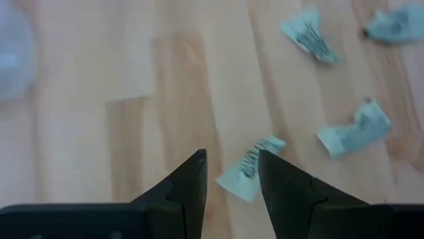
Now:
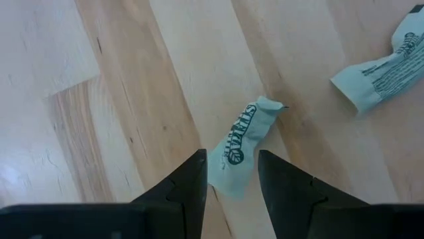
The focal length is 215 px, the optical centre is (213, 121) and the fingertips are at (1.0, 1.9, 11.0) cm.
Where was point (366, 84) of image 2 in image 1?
[337, 139]
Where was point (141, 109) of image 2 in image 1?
[182, 127]
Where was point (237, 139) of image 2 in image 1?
[252, 160]
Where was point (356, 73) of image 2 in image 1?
[331, 131]
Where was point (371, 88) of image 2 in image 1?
[340, 143]
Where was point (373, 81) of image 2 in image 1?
[341, 139]
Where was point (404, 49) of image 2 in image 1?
[360, 123]
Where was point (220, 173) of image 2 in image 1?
[236, 183]
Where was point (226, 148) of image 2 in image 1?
[243, 165]
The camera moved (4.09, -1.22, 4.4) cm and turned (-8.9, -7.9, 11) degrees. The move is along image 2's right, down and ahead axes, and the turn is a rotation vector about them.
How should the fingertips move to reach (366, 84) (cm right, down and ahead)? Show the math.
Same point in image 1: (337, 139)
Lens distortion: small, but there's too little parallax to triangulate reliably
Estimated depth ≈ 10.5 cm
Right of the camera = (x - centre x) · depth / focal length = (366 - 213) · 10.5 / 215 = 7.5 cm
Down from the camera = (y - centre y) · depth / focal length = (84 - 121) · 10.5 / 215 = -1.8 cm
Offset = (right, down, depth) - fingertips = (7.5, -1.8, 10.5) - (1.0, 1.9, 11.0) = (6.5, -3.7, -0.5) cm
If I closed now, would that point be between the fingertips? no
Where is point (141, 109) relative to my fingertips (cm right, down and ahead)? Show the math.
Same point in image 1: (182, 127)
Lens distortion: small
Corrected for the turn = (182, 127) rotated by (8.9, 7.9, -11) degrees = (210, 97)
Parallax in x = 210 - 141 = 69 px
Pixels from centre = 210 - 213 = -3 px
Depth = (focal length · move right - pixels from centre · move ahead) / parallax = (215 · 4.09 - (-3) · 4.4) / 69 = (879.35 - (-13.2)) / 69 = 892.55 / 69 = 12.9 cm
Right of the camera = (x - centre x) · depth / focal length = (141 - 213) · 12.9 / 215 = -4.3 cm
Down from the camera = (y - centre y) · depth / focal length = (109 - 121) · 12.9 / 215 = -0.7 cm
Offset = (right, down, depth) - fingertips = (-4.3, -0.7, 12.9) - (1.0, 1.9, 11.0) = (-5.3, -2.6, 1.9) cm
If I closed now, would that point be between the fingertips? no
